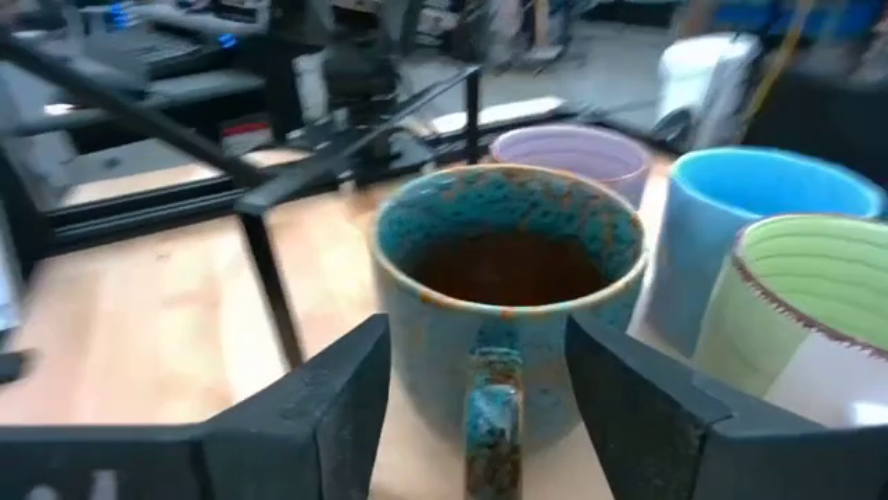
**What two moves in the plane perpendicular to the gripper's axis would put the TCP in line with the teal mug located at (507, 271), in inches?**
Right by 0.8 in / down by 1.1 in

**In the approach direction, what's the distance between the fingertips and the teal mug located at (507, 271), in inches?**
4.1 in

